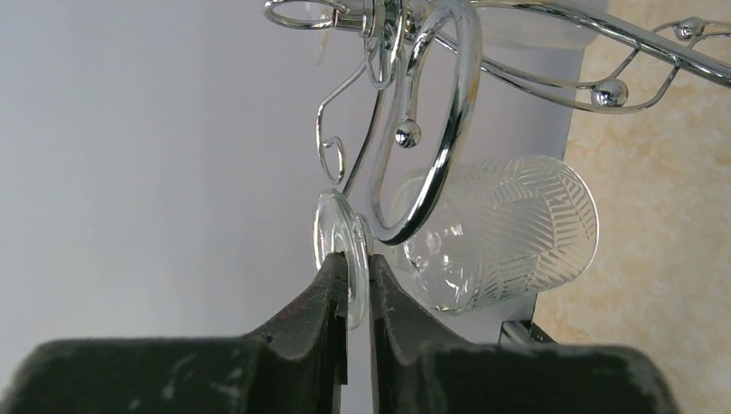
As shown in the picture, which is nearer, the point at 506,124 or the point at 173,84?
the point at 173,84

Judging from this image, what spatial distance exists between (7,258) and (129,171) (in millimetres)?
173

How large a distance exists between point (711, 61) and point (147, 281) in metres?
0.57

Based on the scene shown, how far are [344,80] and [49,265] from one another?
41.9 cm

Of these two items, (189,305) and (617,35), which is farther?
(189,305)

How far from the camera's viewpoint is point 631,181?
40.7 cm

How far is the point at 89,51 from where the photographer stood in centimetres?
41.8

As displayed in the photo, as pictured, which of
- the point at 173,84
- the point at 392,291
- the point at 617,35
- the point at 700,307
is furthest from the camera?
the point at 173,84

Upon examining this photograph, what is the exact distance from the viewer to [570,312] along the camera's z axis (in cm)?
49.2

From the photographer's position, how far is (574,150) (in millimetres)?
487

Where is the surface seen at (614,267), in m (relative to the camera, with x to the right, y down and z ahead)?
(0.277, 0.067, 0.427)

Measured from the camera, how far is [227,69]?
17.79 inches

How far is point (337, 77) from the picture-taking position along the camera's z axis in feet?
1.58

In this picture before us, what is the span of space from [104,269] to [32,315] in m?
0.10

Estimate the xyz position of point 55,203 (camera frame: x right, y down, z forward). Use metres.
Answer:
(-0.357, -0.004, 0.449)

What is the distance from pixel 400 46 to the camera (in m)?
0.15

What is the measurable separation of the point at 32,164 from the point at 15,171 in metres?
0.02

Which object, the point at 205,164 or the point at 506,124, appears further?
the point at 506,124

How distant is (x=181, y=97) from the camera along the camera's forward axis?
1.472 ft

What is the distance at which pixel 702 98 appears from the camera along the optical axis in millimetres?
337

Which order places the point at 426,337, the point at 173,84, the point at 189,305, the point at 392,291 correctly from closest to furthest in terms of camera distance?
the point at 426,337
the point at 392,291
the point at 173,84
the point at 189,305

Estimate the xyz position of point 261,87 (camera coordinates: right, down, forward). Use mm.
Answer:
(-124, -142, 465)

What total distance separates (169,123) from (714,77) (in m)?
0.48
